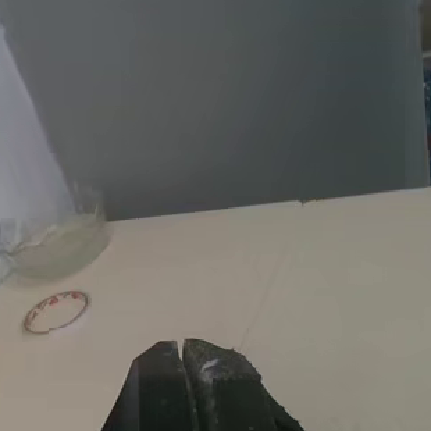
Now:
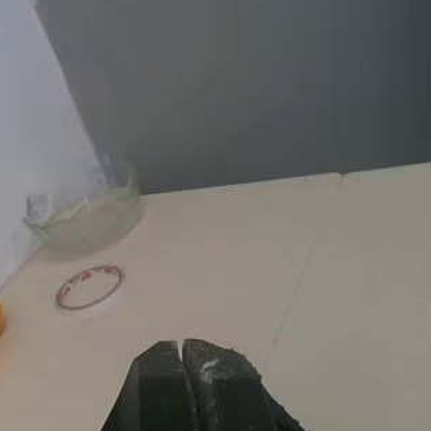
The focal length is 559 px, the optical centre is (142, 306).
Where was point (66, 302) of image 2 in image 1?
[33, 327]
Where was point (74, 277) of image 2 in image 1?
[41, 302]
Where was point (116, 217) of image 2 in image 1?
[83, 243]
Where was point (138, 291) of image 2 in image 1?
[103, 316]
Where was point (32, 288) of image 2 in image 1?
[0, 313]
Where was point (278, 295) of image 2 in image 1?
[237, 320]
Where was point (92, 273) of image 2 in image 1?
[59, 298]
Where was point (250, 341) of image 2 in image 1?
hidden
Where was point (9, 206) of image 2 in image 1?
out of view
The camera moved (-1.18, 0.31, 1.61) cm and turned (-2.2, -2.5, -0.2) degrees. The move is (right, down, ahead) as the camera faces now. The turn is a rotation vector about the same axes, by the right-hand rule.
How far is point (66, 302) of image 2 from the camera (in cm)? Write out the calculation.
Same point in image 1: (33, 327)
Lens distortion: small
With the camera's turn undone = (33, 327) rotated by (2.2, 2.5, 0.2) degrees = (58, 305)
Shift in x = 58 − 66 = -8 px, too small to triangulate
Estimated depth ≈ 66.2 cm
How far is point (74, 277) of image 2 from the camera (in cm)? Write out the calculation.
Same point in image 1: (41, 302)
Lens distortion: small
With the camera's turn undone = (41, 302) rotated by (2.2, 2.5, 0.2) degrees = (66, 280)
Shift in x = 66 − 74 = -8 px, too small to triangulate
Estimated depth ≈ 70.6 cm
